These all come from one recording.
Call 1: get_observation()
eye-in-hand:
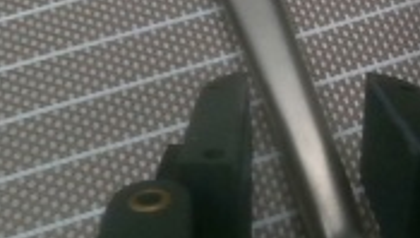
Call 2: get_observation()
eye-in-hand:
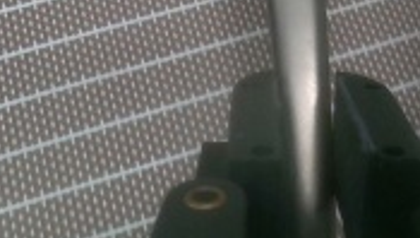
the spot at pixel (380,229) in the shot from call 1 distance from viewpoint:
8.4 centimetres
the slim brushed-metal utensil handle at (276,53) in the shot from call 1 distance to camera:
11.6 centimetres
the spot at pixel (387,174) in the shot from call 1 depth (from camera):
8.0 centimetres
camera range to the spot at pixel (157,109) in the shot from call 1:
11.7 centimetres
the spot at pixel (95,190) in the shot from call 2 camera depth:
12.9 centimetres
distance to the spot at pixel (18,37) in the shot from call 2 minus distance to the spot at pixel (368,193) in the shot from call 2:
6.4 centimetres
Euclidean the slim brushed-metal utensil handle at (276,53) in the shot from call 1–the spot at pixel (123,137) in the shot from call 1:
3.8 centimetres
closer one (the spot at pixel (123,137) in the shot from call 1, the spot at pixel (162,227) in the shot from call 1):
the spot at pixel (162,227) in the shot from call 1
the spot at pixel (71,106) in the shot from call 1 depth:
11.8 centimetres
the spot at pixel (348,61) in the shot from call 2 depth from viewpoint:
13.3 centimetres
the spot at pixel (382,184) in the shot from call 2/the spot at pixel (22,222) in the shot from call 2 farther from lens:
the spot at pixel (22,222) in the shot from call 2
